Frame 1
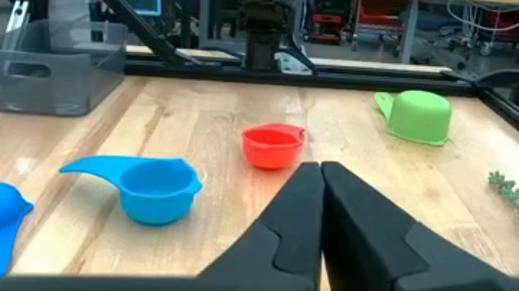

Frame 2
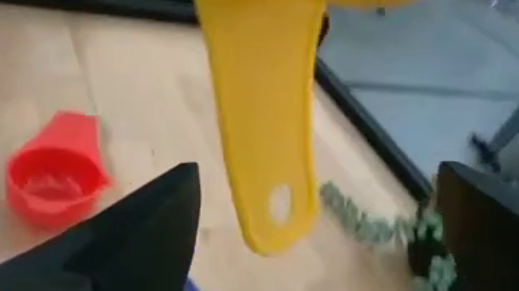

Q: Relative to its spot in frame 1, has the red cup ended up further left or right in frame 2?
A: left
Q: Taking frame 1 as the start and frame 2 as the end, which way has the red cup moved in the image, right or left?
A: left
